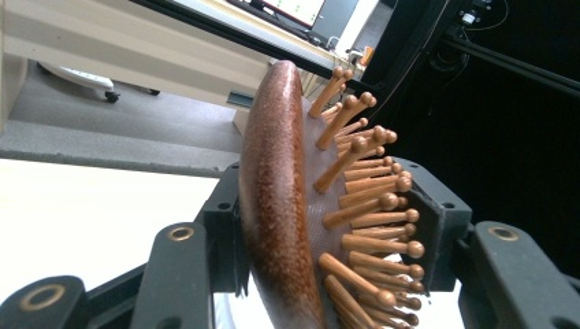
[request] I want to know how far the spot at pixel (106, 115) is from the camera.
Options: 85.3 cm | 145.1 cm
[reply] 145.1 cm
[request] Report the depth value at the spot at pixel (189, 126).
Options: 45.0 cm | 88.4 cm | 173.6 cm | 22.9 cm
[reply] 173.6 cm
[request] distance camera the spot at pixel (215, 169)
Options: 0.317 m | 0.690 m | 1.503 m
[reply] 1.503 m
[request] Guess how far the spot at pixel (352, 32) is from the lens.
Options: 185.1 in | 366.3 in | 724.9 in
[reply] 185.1 in
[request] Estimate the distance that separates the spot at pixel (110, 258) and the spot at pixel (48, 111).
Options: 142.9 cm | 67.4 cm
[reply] 142.9 cm
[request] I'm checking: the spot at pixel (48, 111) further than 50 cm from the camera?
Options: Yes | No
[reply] Yes
